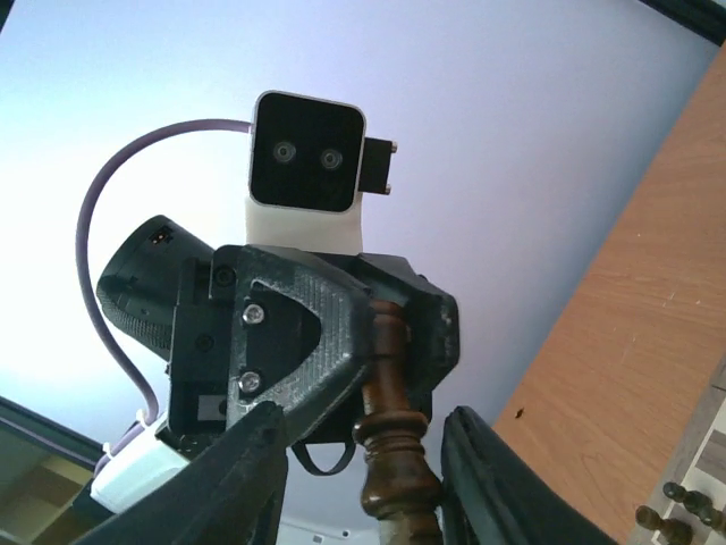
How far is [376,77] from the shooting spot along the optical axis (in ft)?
2.180

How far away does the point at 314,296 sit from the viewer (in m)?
0.112

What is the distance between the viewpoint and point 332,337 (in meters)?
0.101

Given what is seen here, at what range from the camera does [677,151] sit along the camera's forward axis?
0.565m

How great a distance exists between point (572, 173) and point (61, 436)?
36.76 inches

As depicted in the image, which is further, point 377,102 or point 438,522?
point 377,102

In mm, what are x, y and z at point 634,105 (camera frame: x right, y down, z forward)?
(408, -248, 658)

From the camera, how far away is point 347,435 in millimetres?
154

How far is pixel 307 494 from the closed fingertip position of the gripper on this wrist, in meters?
0.732

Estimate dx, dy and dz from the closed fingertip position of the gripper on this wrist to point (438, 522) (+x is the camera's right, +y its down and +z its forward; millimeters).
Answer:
(13, 15, -13)

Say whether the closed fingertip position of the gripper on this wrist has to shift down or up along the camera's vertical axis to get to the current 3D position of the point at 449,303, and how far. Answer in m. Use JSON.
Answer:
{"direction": "up", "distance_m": 0.025}

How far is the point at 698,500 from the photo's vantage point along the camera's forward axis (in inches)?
11.43

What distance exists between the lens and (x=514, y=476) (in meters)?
0.061

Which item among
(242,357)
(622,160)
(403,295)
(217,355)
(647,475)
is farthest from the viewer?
(622,160)

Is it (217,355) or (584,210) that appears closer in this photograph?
(217,355)

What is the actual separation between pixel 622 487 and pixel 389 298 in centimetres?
39.7

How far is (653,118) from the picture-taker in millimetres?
659

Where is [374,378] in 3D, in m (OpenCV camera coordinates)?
(0.003, 0.024, 0.097)

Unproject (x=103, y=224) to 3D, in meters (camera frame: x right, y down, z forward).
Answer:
(-0.411, -0.073, 0.699)

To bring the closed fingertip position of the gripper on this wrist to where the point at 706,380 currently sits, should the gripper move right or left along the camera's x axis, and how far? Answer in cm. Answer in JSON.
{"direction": "right", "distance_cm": 28.5}

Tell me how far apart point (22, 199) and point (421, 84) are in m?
0.655

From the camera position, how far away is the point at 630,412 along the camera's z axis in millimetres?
426

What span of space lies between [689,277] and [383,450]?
482 millimetres

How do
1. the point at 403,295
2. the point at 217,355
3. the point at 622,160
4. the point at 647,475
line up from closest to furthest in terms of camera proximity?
the point at 403,295 → the point at 217,355 → the point at 647,475 → the point at 622,160

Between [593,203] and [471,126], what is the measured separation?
22.2 centimetres

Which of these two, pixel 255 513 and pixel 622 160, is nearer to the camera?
pixel 255 513

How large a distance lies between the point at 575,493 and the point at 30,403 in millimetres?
828
